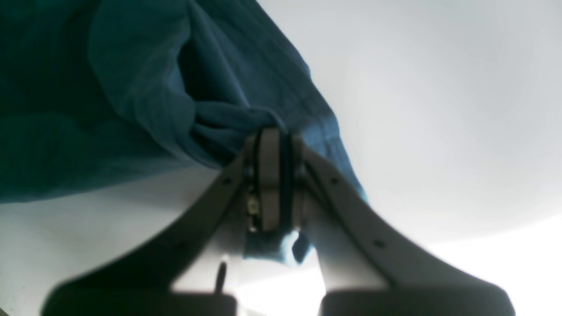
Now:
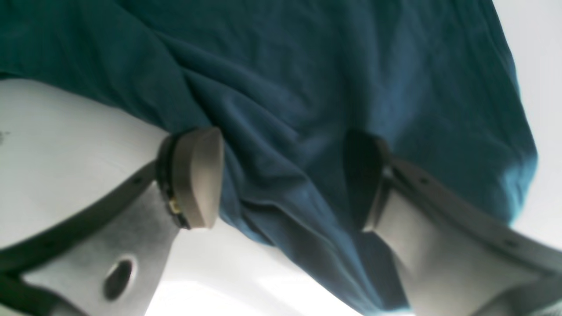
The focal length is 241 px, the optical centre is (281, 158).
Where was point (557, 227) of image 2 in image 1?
[469, 195]
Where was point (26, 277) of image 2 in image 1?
on the gripper
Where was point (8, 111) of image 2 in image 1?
out of view
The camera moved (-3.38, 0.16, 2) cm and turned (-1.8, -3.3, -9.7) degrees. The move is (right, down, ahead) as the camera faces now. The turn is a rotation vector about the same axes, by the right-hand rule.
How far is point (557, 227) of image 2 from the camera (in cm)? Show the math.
In image 1: (469, 195)
Lens distortion: too large to triangulate
Depth by eye ≈ 15.2 cm
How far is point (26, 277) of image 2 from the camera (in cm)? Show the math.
In image 1: it moves with the camera, so can't triangulate
Depth by eye ≈ 4.4 cm
